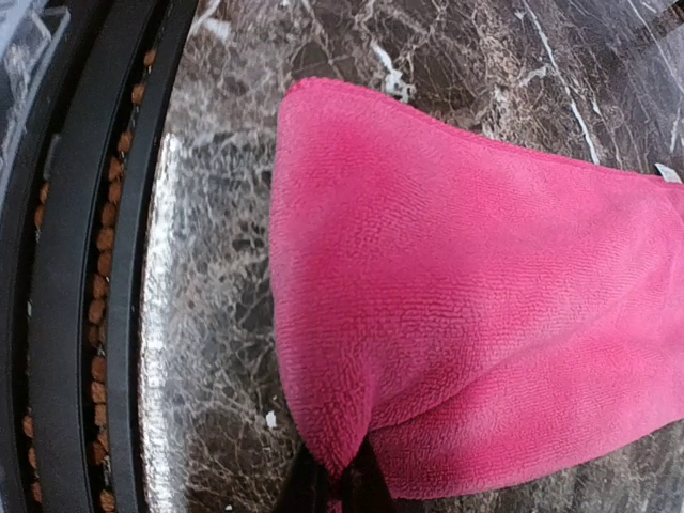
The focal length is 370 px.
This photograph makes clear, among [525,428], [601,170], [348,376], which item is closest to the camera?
[348,376]

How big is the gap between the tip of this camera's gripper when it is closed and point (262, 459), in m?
0.025

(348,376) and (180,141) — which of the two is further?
(180,141)

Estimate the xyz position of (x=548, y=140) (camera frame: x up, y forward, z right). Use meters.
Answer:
(0.056, 0.148, 0.103)

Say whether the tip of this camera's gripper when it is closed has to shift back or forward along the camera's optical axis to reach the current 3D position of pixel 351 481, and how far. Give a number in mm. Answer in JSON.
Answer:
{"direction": "back", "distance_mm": 23}

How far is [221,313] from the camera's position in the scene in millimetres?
105

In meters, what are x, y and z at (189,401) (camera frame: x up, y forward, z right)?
(-0.043, 0.098, -0.043)

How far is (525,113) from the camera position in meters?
0.148

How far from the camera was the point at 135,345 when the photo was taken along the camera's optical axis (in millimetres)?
98

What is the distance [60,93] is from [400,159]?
13.1 cm

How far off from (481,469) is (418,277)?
0.228 feet

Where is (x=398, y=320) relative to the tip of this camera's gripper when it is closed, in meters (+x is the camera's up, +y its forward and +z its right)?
(0.035, 0.004, 0.018)

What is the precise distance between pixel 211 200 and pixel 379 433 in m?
0.088

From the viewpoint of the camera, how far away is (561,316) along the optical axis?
0.114 metres

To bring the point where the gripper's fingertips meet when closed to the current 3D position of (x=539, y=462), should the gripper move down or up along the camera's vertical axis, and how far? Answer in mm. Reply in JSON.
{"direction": "down", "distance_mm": 24}

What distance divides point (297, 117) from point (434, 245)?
5.9 centimetres

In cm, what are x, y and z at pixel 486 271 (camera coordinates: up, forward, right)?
(-0.5, 11.1, 5.0)

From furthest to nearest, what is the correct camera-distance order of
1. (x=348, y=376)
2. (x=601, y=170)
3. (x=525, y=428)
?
(x=601, y=170)
(x=525, y=428)
(x=348, y=376)

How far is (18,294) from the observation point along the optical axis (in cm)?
9.1

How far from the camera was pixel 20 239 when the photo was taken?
3.70 inches

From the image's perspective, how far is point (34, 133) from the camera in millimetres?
99

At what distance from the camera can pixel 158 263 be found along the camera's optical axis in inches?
4.08

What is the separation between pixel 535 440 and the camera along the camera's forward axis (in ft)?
0.351

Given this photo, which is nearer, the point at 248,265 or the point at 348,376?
the point at 348,376

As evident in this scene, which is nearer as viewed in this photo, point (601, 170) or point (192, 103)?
point (192, 103)

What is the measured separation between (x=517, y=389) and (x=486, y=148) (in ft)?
0.299

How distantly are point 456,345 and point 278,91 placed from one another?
10.5 centimetres
